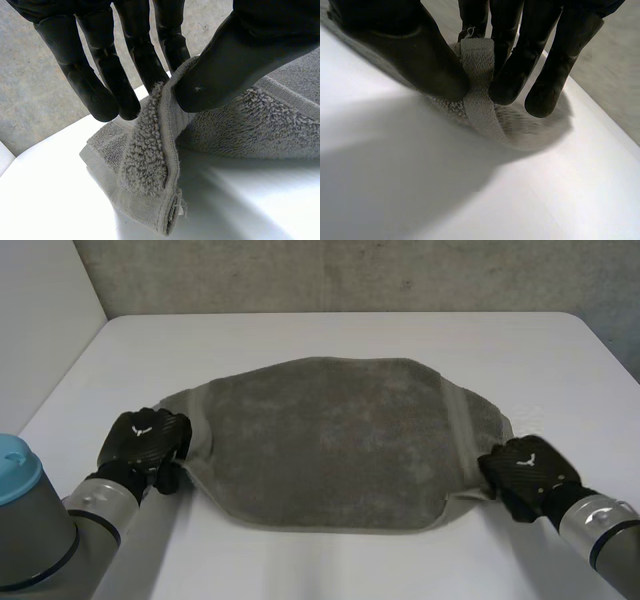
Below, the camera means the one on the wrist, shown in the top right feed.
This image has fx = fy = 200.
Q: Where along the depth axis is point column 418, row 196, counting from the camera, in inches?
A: 5.7 in
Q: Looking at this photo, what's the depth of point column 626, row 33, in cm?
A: 52.3 cm
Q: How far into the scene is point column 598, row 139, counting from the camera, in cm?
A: 40.5 cm
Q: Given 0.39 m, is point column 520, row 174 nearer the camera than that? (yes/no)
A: yes
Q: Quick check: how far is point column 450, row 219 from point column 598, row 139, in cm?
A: 37.4 cm
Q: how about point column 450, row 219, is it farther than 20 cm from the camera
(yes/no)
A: no
